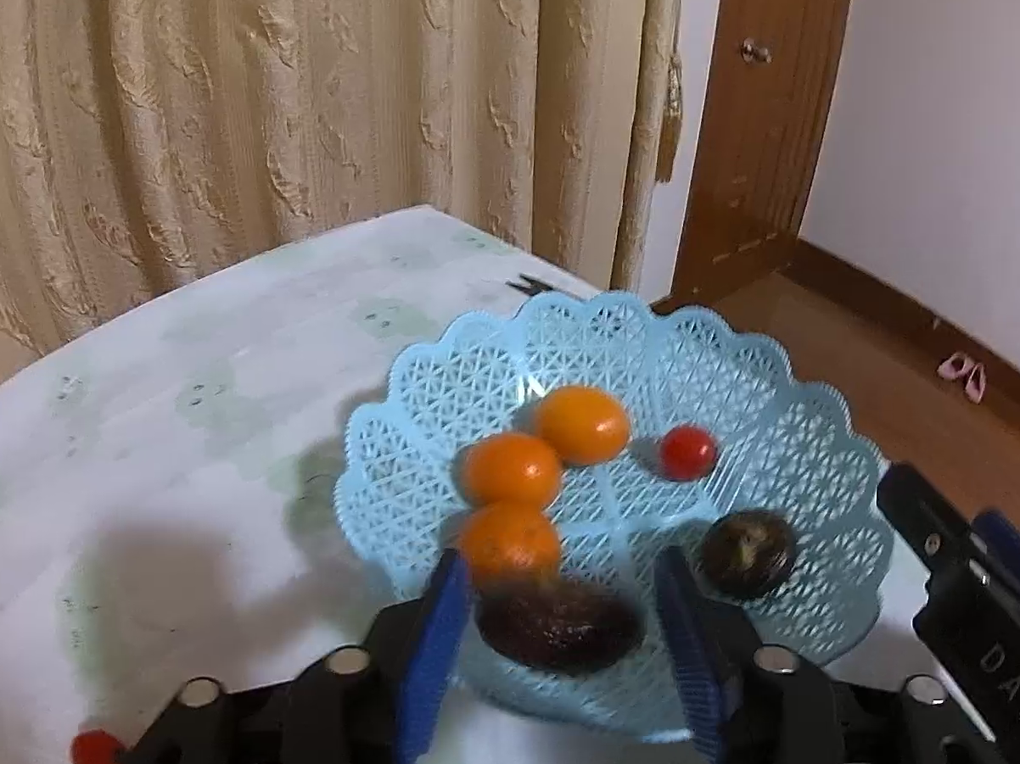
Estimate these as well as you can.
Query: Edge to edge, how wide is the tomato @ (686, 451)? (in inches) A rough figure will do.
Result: 1 inch wide.
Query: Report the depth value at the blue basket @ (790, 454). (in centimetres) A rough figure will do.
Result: 23 centimetres.
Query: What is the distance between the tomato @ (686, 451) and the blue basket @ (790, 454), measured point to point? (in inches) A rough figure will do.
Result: 2 inches
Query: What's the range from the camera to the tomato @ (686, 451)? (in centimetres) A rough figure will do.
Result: It's roughly 23 centimetres from the lens.
